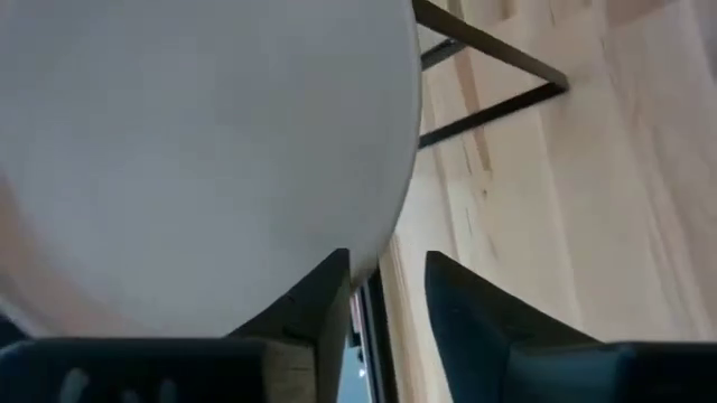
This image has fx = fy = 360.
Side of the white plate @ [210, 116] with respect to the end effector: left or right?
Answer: Easy: left.
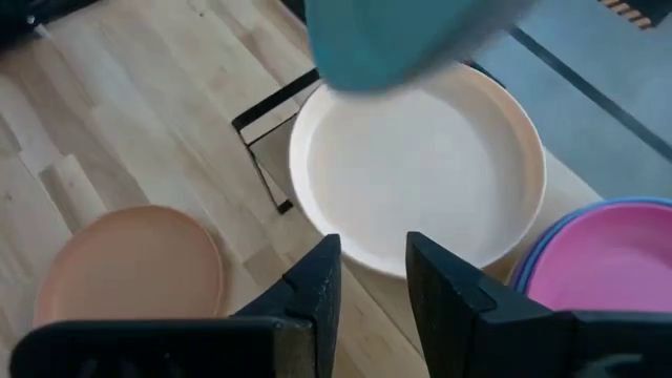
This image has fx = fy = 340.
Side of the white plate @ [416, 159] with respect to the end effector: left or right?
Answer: Easy: right.
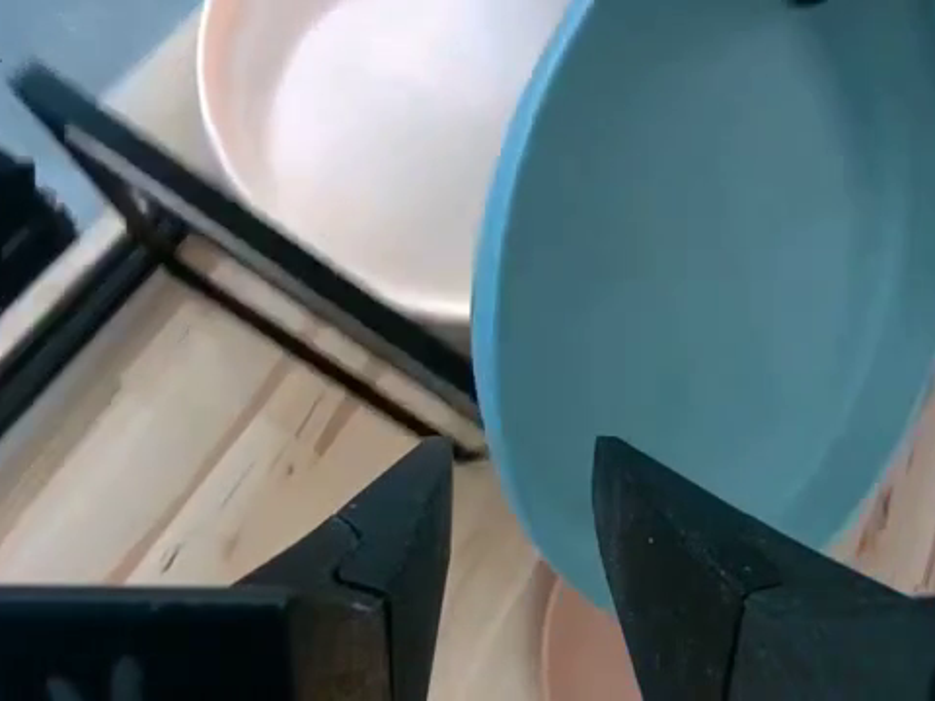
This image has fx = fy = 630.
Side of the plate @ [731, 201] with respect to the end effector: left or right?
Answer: Easy: right.
